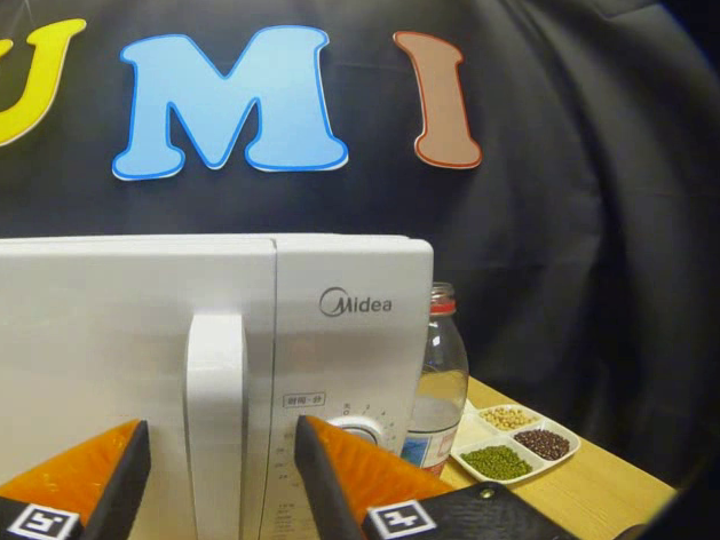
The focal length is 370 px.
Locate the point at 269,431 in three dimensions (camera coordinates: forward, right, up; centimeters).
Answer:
(15.4, -3.6, -8.5)

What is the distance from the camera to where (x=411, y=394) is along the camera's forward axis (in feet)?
0.576

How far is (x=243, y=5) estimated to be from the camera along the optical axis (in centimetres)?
47.7

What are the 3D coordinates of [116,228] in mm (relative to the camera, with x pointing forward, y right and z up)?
(445, -338, 72)

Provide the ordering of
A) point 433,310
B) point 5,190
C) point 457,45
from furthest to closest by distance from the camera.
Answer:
1. point 457,45
2. point 5,190
3. point 433,310

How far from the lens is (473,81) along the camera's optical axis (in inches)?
23.94

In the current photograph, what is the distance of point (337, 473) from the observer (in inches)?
4.33

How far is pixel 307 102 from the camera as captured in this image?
0.505 meters

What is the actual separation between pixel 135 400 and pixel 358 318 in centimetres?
10.8

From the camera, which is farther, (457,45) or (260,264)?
(457,45)

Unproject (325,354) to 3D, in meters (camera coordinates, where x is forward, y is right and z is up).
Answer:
(0.157, -0.013, -0.041)

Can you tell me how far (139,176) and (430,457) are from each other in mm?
518

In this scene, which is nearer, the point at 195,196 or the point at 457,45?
the point at 195,196

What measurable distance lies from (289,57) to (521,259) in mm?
554

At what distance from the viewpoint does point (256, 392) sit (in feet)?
0.490

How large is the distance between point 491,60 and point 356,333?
760 millimetres

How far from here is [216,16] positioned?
1.524 ft

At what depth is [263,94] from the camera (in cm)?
48.5

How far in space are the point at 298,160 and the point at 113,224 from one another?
0.943ft

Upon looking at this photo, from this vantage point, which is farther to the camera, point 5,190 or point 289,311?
point 5,190

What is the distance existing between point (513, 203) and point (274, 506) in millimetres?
649

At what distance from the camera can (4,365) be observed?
10.9cm

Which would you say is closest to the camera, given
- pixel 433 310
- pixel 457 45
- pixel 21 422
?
pixel 21 422
